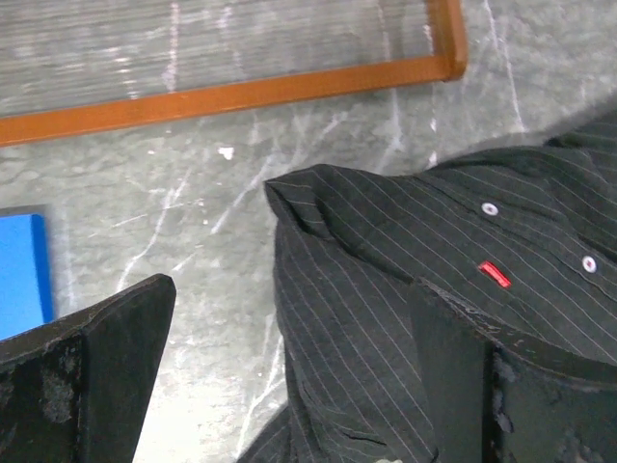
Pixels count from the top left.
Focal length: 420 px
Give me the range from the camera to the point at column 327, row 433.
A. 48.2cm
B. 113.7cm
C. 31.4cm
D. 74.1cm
C.
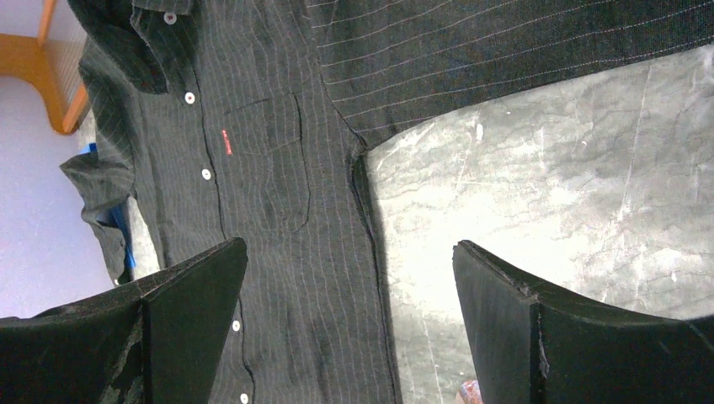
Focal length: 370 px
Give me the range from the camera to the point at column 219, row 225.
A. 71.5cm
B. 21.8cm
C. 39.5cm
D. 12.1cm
C.
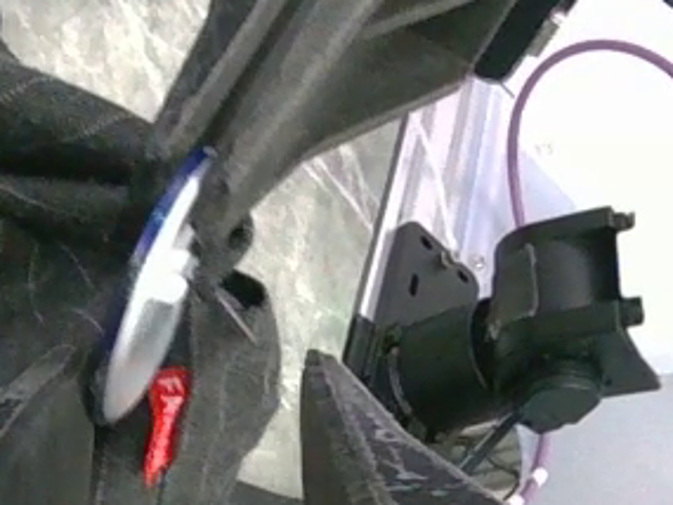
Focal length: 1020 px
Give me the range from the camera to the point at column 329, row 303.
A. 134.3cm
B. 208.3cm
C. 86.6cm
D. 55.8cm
D.
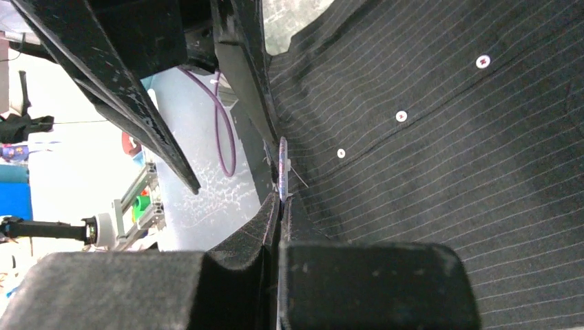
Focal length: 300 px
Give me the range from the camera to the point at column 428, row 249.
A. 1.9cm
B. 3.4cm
B.
